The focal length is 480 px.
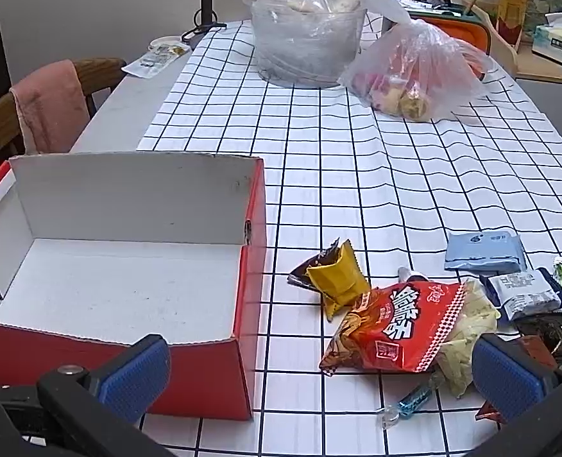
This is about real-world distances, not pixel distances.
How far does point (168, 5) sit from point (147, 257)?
0.852 metres

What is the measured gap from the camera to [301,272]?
18.25 inches

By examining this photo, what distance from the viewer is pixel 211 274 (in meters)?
0.475

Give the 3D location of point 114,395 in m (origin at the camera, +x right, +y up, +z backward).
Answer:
(-0.040, -0.039, -0.105)

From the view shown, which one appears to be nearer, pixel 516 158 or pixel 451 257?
pixel 451 257

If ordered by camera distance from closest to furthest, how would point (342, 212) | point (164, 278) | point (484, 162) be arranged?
point (164, 278), point (342, 212), point (484, 162)

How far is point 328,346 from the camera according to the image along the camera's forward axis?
15.39 inches

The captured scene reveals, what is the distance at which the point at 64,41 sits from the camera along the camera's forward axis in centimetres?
113.9

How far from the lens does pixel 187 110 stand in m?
0.764

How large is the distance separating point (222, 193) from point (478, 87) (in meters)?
0.464

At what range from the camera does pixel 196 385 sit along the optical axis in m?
0.316

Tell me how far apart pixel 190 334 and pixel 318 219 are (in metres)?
0.205

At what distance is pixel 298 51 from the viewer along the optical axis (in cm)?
79.3

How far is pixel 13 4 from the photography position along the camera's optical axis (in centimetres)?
106.3

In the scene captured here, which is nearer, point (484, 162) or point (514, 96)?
point (484, 162)

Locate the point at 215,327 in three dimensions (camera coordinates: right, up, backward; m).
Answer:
(-0.059, -0.088, -0.422)

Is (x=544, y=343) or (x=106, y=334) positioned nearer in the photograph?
(x=544, y=343)

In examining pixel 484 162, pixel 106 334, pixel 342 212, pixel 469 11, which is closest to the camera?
pixel 106 334

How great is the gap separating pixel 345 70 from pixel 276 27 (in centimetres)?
14.4

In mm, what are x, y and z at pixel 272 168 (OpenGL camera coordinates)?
(-11, 78, -625)

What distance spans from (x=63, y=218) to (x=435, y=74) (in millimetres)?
564

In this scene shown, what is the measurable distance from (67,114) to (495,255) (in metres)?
0.823

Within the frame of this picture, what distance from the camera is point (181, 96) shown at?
2.618 ft
